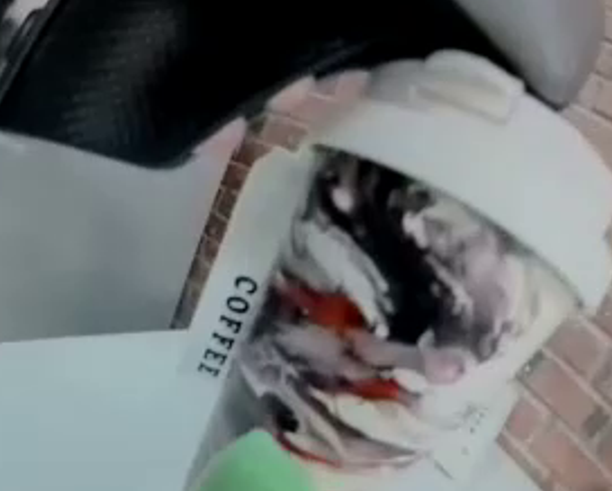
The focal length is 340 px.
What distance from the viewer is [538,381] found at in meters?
0.41

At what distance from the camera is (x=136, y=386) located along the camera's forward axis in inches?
7.42

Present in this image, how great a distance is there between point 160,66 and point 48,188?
50.1 cm

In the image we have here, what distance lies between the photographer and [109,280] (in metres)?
0.57

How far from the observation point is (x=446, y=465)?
0.882 ft

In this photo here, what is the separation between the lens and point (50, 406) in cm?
14.0

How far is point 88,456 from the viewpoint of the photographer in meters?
0.13

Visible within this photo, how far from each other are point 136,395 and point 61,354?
60 millimetres

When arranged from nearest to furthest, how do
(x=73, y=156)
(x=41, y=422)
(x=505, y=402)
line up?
1. (x=41, y=422)
2. (x=505, y=402)
3. (x=73, y=156)

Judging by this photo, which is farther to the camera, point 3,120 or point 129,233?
point 129,233

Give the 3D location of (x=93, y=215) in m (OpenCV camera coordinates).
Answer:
(-0.335, -0.070, 0.505)

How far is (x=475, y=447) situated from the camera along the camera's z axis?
284 millimetres

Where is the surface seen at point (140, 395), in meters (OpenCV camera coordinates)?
(-0.105, 0.091, 0.184)

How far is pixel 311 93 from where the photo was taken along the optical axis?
687mm

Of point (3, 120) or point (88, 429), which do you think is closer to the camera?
point (3, 120)

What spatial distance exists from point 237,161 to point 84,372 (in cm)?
66.0

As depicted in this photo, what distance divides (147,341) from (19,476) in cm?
14.6

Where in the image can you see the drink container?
[412, 298]
